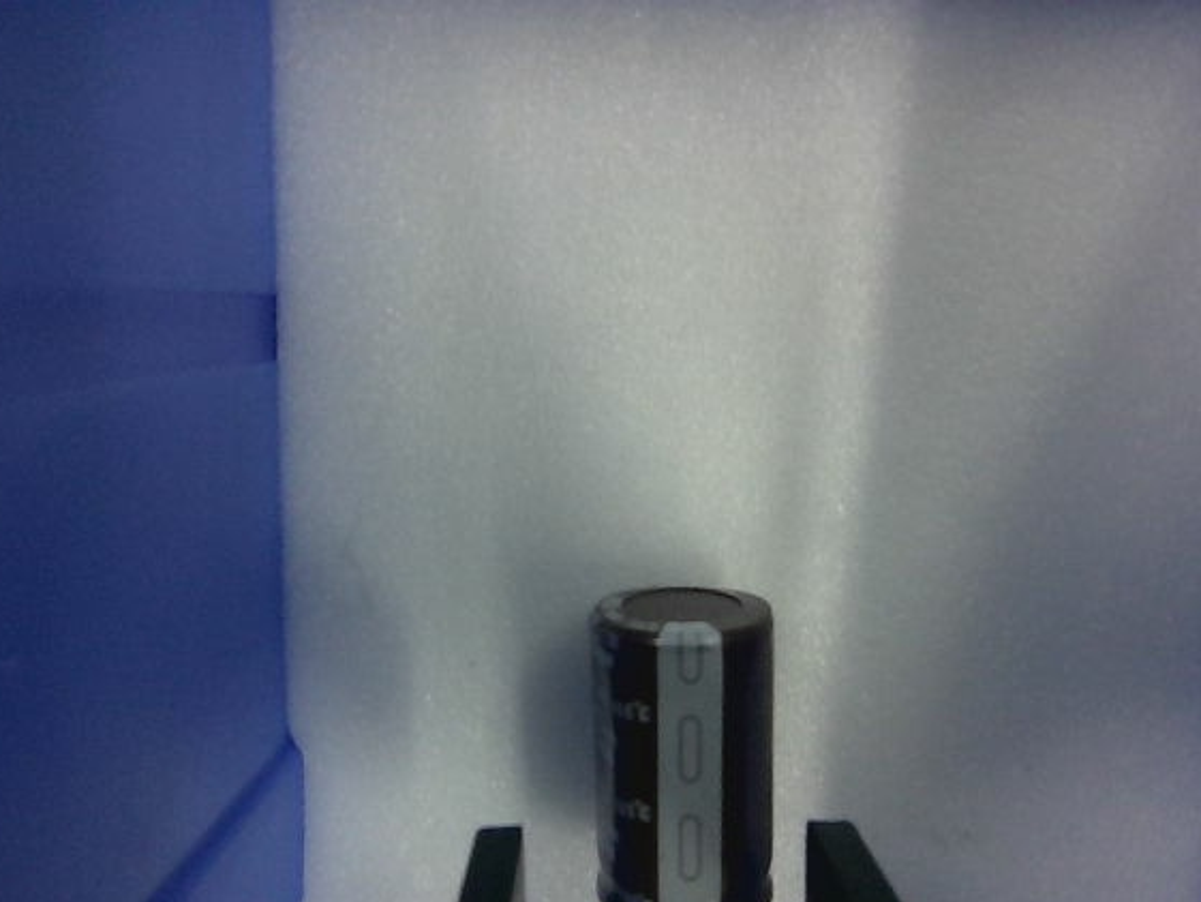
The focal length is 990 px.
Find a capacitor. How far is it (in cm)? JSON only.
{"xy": [681, 654], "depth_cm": 15.7}
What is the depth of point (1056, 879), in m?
0.20
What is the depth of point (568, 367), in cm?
18.7
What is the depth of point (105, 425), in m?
0.12
